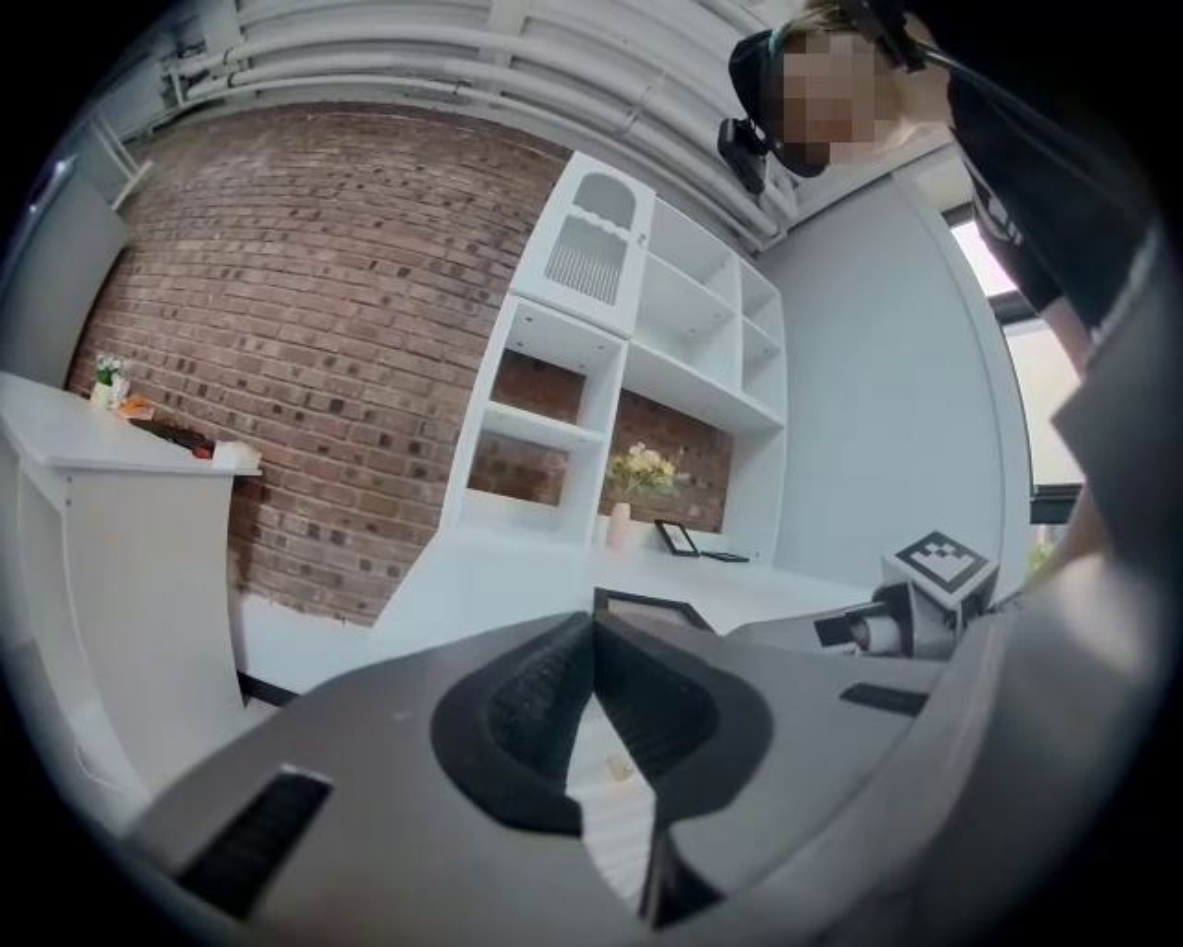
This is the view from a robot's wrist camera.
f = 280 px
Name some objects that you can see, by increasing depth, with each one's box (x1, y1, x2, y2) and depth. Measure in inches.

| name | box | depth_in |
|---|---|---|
| black picture frame | [593, 586, 715, 634] | 10.5 |
| white shelf cabinet | [442, 154, 787, 564] | 23.8 |
| pink vase | [606, 501, 630, 549] | 29.0 |
| small potted plant | [606, 442, 684, 549] | 29.9 |
| black picture frame | [654, 520, 701, 557] | 34.8 |

